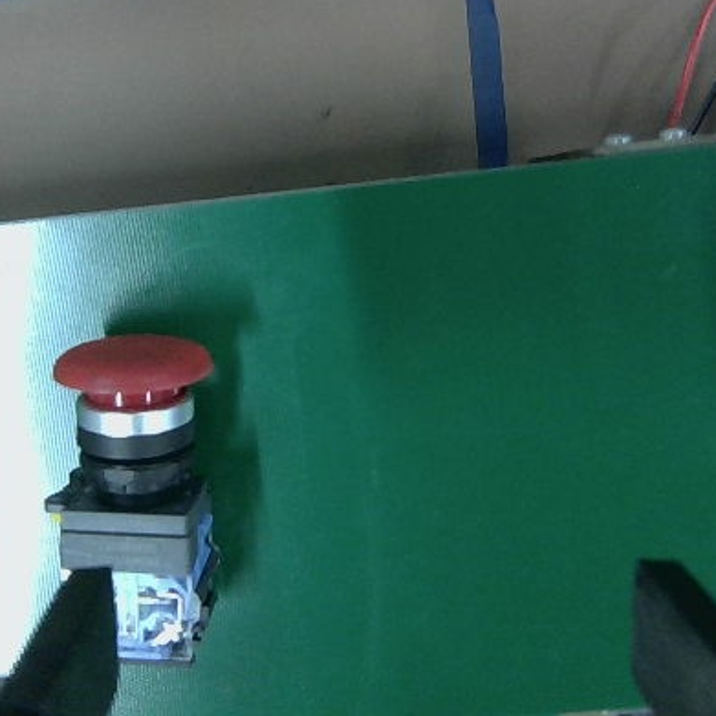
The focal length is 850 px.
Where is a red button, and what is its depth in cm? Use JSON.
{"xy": [132, 372], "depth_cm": 21.2}
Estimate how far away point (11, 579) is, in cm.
24.4
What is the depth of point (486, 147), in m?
0.291
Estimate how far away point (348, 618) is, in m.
0.238
